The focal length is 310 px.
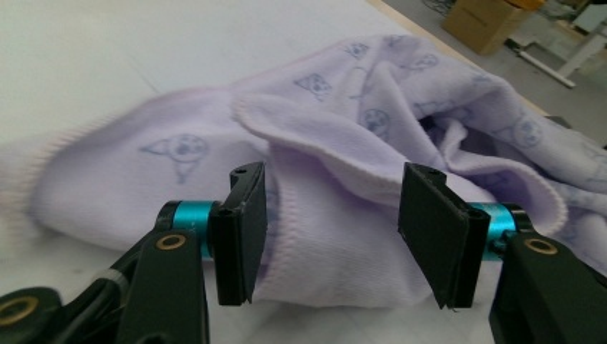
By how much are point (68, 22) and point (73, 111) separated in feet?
0.281

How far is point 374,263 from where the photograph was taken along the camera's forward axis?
0.107 m

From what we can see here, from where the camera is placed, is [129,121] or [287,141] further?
[129,121]

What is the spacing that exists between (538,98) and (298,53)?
2.597m

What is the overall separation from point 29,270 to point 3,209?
0.077 ft

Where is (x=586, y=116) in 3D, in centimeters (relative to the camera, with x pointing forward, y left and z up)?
(224.7, -205.7, 40.1)

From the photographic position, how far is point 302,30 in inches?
11.75

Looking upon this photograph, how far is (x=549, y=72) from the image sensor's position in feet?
8.507

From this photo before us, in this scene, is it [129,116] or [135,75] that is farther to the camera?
[135,75]

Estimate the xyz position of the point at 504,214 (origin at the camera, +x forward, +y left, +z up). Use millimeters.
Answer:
(76, -49, -10)

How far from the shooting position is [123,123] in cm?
12.8

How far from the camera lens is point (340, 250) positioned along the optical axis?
10.0 centimetres

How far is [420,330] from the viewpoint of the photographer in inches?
5.72

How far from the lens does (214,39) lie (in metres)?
0.243

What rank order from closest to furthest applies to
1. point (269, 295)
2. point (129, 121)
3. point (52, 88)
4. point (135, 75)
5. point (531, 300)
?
point (531, 300) → point (269, 295) → point (129, 121) → point (52, 88) → point (135, 75)

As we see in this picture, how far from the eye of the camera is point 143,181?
0.396 ft

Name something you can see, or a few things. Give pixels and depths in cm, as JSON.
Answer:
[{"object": "cloth", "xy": [344, 129], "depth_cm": 11.9}]

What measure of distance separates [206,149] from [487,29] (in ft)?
8.983
